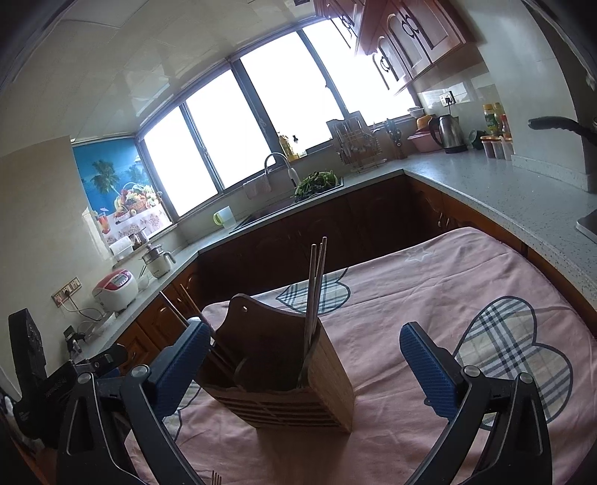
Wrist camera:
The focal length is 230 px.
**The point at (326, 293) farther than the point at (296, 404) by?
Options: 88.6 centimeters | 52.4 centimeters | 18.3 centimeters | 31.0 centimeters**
31.0 centimeters

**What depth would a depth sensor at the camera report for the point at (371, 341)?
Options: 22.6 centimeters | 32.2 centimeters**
32.2 centimeters

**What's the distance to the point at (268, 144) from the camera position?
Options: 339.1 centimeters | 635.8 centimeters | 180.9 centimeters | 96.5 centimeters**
180.9 centimeters

